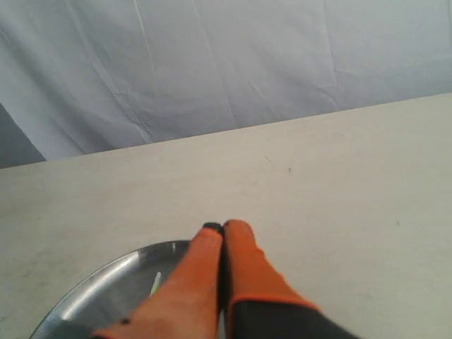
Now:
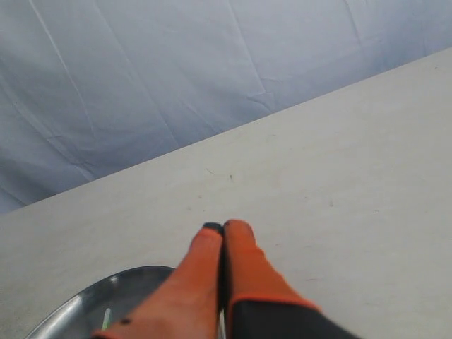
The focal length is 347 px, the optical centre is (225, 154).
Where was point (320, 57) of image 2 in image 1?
[405, 59]
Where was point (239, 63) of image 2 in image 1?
[316, 51]
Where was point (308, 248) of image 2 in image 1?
[365, 263]
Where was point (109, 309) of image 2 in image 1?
[159, 273]
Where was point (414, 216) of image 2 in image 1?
out of view
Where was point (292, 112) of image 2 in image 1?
[363, 113]
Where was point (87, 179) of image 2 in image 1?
[144, 139]
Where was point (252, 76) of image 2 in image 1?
[326, 67]
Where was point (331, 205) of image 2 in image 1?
[396, 224]
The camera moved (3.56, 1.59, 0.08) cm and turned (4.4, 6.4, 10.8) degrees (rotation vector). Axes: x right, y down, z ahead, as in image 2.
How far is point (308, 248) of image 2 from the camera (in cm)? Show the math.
Match in image 1: (365, 263)
Lens distortion: small
Without the rotation = (365, 263) rotated by (-4.4, -6.4, -10.8) degrees = (344, 263)
Disparity in x = 344 - 308 = 36 px
Pixels from centre = 344 - 225 = 119 px
Depth = (focal length * move right - pixels from centre * move ahead) / disparity = (347 * 3.56 - 119 * 0.08) / 36 = (1235.32 - 9.52) / 36 = 1225.8 / 36 = 34.0 cm
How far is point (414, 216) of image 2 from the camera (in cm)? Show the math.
Match in image 1: out of view, so can't triangulate
Depth by eye ~ 33.3 cm
